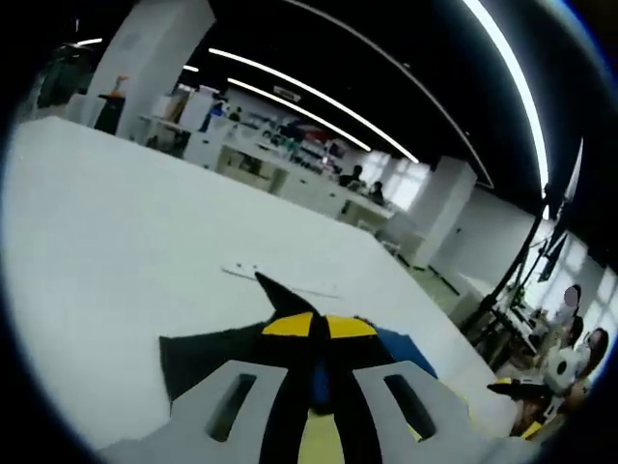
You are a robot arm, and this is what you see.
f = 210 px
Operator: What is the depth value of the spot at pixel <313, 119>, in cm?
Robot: Roughly 618.0 centimetres.
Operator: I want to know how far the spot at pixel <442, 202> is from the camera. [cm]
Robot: Roughly 379.7 centimetres.
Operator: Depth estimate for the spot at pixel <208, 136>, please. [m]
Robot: Roughly 1.752 metres.
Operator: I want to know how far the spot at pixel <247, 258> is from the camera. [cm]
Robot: Roughly 40.4 centimetres.
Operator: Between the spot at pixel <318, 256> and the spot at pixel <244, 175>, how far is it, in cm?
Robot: Roughly 393.1 centimetres.
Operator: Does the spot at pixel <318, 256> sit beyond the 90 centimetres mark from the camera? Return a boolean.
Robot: False
